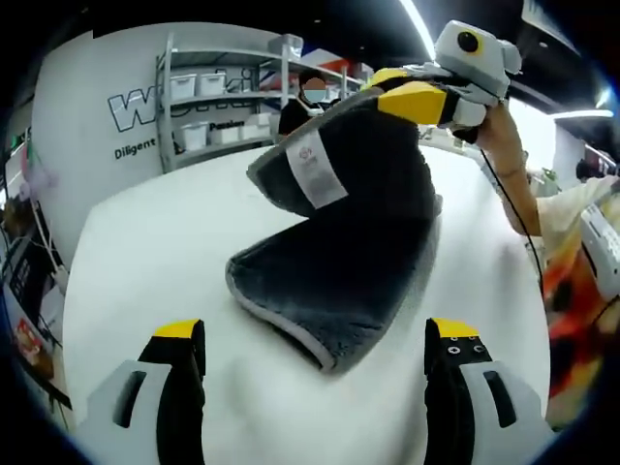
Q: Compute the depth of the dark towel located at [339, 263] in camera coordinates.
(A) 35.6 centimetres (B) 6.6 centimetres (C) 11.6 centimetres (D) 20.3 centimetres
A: (D) 20.3 centimetres
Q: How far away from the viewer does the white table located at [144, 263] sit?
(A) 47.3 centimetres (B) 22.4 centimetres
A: (B) 22.4 centimetres
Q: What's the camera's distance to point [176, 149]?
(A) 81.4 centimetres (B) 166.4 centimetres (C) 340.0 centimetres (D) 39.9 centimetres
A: (B) 166.4 centimetres
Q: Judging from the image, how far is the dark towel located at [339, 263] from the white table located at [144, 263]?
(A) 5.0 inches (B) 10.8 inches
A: (B) 10.8 inches
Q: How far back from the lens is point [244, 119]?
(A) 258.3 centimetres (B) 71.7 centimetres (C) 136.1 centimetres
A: (A) 258.3 centimetres
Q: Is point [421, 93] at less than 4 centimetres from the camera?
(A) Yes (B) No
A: (B) No
